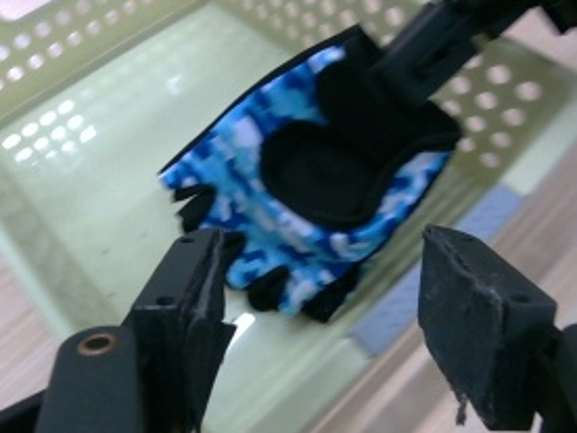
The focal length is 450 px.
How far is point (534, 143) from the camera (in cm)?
16.6
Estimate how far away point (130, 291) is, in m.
0.232
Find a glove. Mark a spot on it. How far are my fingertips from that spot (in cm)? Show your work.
Where the fingertips would meet: at (329, 254), depth ~ 11.2 cm
Glove: at (308, 170), depth ~ 19.0 cm
Ahead = object depth - fingertip depth = 19.0 - 11.2 = 7.8 cm
Right of the fingertips ~ -0.2 cm
Down from the fingertips ~ -3.0 cm
Distance = sqrt(ahead**2 + right**2 + down**2) = sqrt(7.8**2 + (-0.2)**2 + (-3.0)**2) = 8.4 cm
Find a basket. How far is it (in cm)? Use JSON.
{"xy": [61, 97], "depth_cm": 30.6}
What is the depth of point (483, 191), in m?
0.246
